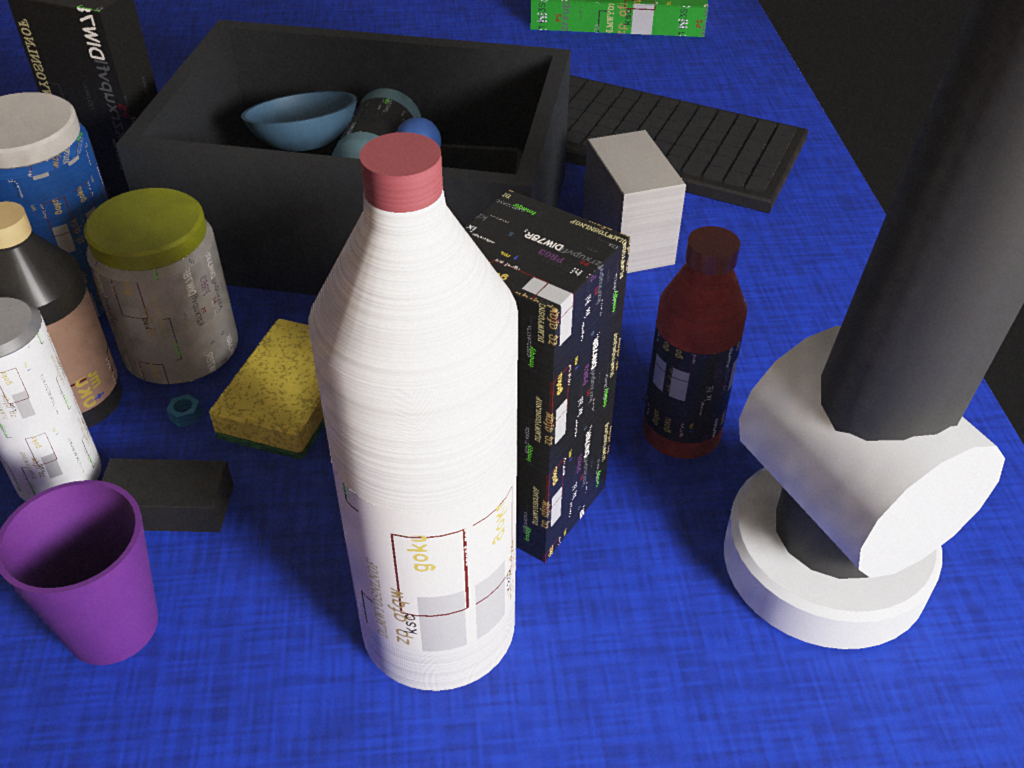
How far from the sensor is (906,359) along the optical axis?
480 mm

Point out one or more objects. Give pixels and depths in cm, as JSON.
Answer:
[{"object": "cup", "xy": [76, 551], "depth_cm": 58.9}, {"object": "can", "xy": [38, 408], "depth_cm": 60.6}]

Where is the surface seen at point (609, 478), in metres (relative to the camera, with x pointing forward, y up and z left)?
(0.681, -0.062, -0.064)

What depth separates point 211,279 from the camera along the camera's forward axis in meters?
0.705

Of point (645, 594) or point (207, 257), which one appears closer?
point (645, 594)

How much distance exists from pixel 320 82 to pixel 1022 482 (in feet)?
2.067

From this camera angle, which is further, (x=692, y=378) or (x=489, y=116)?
(x=489, y=116)

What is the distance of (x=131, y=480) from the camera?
646 millimetres

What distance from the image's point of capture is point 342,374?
416 millimetres

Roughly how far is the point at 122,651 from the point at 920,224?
1.525 ft

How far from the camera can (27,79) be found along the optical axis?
3.457 feet

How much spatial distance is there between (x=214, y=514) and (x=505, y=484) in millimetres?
234

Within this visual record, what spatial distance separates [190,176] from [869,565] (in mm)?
527

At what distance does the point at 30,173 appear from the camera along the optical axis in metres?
0.692

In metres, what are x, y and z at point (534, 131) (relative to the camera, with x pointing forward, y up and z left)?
(0.759, 0.183, -0.016)

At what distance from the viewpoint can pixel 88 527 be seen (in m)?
0.583

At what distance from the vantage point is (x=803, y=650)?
59.1 cm

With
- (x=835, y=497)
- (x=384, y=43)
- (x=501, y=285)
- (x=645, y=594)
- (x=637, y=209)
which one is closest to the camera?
(x=501, y=285)
